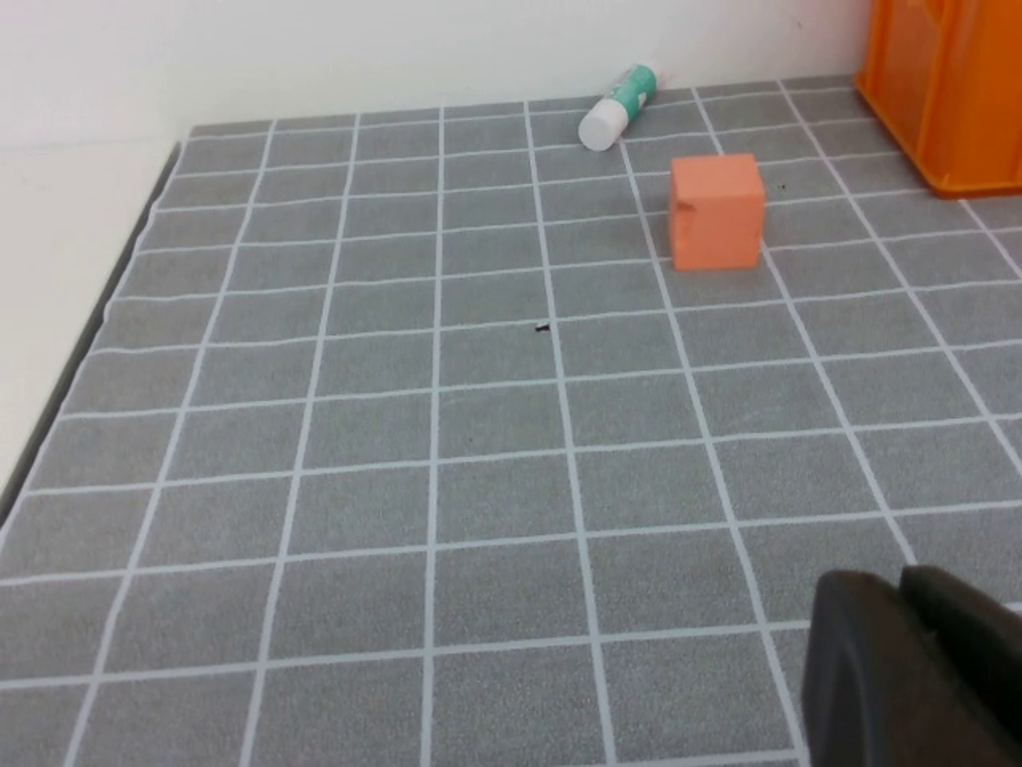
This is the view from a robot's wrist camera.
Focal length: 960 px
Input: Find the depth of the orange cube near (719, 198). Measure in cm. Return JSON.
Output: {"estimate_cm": 41.1}
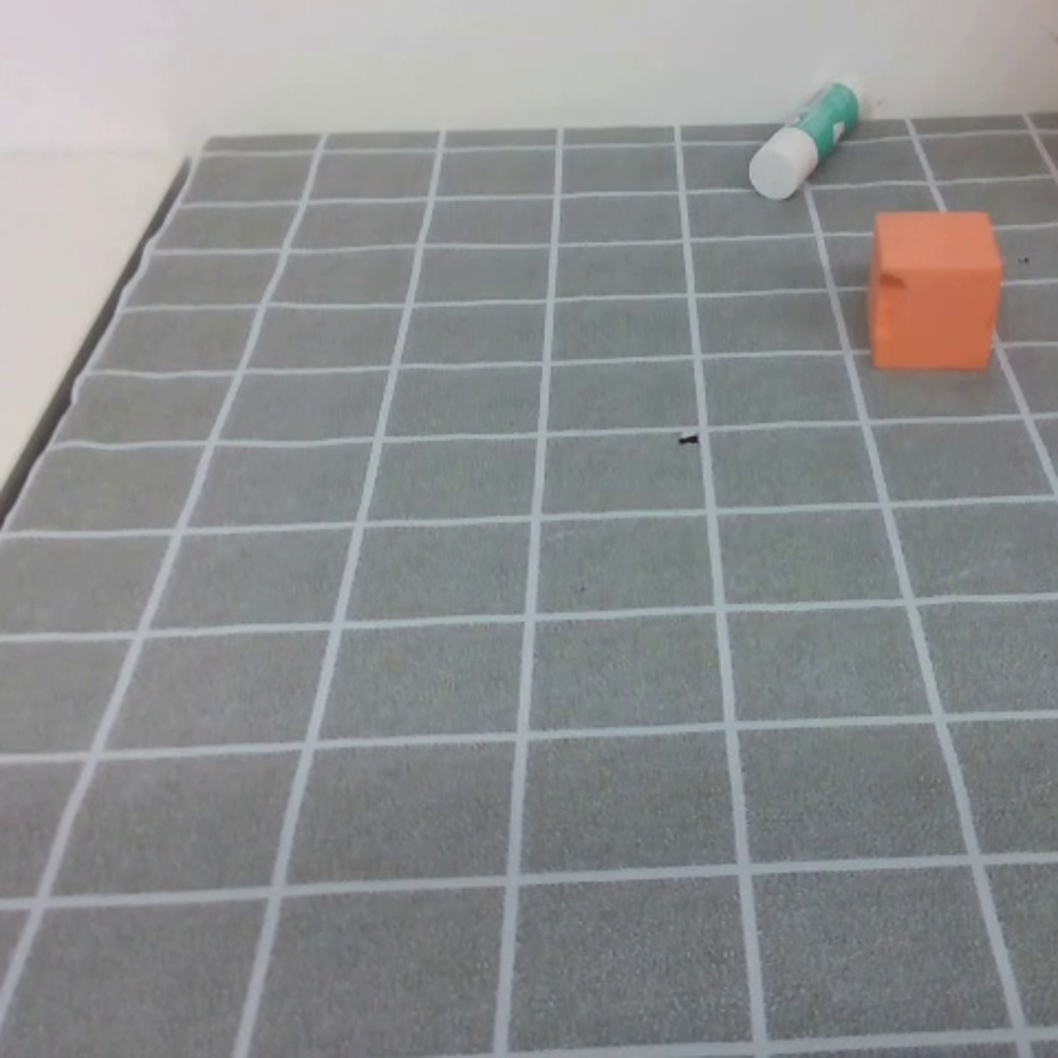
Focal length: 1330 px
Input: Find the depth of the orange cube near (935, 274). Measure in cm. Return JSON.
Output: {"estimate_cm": 41.2}
